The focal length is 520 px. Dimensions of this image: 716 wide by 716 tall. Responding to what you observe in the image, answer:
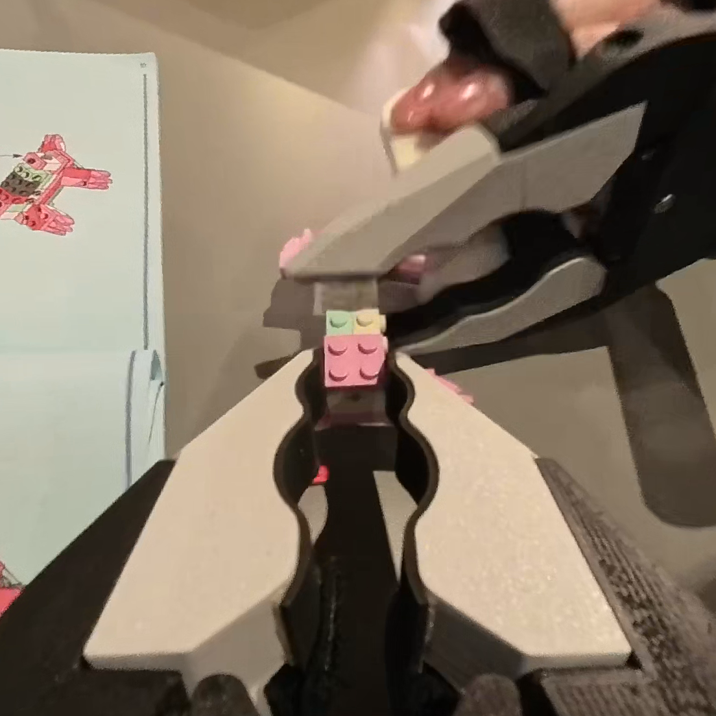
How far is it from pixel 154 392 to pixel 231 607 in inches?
4.34

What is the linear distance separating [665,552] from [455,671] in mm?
143

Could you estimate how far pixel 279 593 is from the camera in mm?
68

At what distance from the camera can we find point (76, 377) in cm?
14.6

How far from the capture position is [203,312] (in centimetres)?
19.9

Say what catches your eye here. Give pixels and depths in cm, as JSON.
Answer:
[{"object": "lego model", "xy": [353, 361], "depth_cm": 13.9}]

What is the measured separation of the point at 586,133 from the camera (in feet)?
0.459

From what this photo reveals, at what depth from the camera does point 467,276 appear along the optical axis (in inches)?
7.74

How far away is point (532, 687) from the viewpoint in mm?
58

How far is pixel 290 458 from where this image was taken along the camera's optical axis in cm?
9.7

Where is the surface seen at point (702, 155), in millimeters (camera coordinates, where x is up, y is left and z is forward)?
(56, -98, 155)

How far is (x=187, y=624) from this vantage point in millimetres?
64

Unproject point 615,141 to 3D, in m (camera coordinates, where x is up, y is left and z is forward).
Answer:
(0.056, -0.068, 0.145)
